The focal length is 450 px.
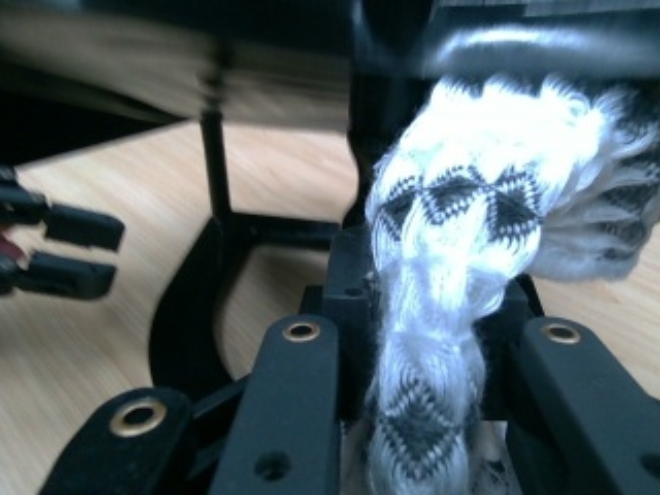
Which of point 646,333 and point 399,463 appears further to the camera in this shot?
point 646,333

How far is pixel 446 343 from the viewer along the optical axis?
69mm

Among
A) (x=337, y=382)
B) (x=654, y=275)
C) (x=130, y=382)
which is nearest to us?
(x=337, y=382)

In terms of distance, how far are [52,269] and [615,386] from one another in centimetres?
25.0

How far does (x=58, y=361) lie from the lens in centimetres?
28.3

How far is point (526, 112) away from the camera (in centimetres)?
7.5

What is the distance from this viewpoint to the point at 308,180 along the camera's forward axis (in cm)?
47.0

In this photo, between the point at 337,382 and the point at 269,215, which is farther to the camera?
the point at 269,215

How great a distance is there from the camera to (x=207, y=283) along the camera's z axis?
1.102 ft

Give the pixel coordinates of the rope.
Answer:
(460, 279)

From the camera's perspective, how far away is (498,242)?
0.228 ft

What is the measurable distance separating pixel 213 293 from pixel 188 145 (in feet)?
0.832

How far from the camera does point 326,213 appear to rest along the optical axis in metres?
0.422

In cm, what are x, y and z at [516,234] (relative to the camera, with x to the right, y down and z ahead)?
(3.0, -0.2, 6.9)

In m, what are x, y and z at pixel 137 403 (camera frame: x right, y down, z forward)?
(-0.027, 0.022, 0.064)

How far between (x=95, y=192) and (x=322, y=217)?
212 mm

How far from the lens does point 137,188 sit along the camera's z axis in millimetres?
441
